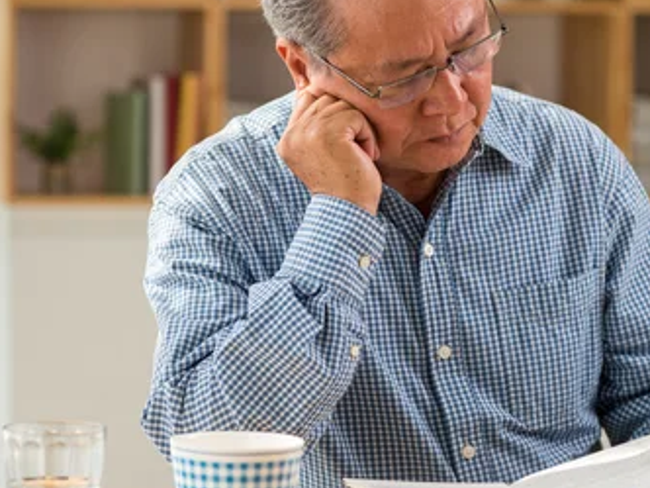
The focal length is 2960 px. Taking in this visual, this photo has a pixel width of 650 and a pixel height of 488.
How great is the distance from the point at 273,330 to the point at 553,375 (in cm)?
56

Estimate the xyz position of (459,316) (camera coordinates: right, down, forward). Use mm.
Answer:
(154, 83, 3413)

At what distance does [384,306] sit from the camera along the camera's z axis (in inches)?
134

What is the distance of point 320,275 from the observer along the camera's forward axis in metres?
3.09

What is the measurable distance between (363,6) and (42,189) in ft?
12.0

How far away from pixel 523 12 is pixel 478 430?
3.54 metres

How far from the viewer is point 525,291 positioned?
11.4 ft

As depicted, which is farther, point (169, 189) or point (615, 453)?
point (169, 189)

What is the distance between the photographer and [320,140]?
3.27 metres

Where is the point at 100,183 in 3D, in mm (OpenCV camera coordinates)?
(-520, -141, 6854)

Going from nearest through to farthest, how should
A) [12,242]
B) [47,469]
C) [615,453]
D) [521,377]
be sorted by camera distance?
1. [47,469]
2. [615,453]
3. [521,377]
4. [12,242]

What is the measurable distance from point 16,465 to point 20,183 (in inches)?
181

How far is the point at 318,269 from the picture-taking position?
3.09 metres

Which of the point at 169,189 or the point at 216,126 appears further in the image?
the point at 216,126

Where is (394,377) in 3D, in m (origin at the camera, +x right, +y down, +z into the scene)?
(0.08, 0.15, 3.36)

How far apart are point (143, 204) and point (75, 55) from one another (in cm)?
59

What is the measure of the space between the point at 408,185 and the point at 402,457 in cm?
36

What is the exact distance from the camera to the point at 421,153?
130 inches

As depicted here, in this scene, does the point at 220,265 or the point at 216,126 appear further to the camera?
the point at 216,126

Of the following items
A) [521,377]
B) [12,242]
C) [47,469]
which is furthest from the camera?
[12,242]

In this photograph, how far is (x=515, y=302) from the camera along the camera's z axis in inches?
136

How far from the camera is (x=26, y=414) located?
6416mm

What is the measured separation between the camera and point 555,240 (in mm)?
3521
